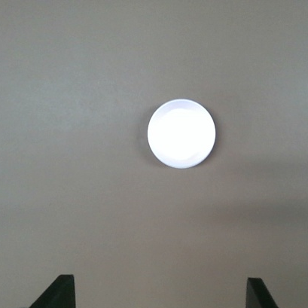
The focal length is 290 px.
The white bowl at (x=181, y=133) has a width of 12.3 centimetres.
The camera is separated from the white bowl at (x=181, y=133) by 53.3 centimetres.
